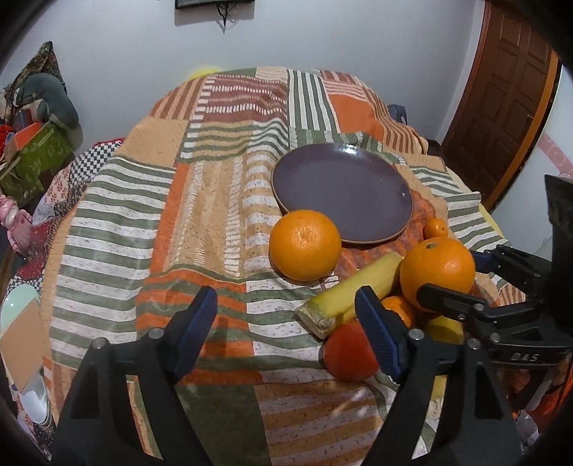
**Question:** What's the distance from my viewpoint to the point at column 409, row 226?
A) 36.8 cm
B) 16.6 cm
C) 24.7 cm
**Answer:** C)

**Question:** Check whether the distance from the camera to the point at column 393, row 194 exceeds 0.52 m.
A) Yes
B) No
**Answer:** B)

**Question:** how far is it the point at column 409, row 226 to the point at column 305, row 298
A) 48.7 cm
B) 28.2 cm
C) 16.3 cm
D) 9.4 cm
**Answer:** C)

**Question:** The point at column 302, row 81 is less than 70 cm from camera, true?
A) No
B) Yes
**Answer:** B)

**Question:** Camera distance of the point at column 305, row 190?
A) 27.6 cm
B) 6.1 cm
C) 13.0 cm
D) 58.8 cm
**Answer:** A)

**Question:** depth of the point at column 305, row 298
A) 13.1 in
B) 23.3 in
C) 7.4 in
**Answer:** C)

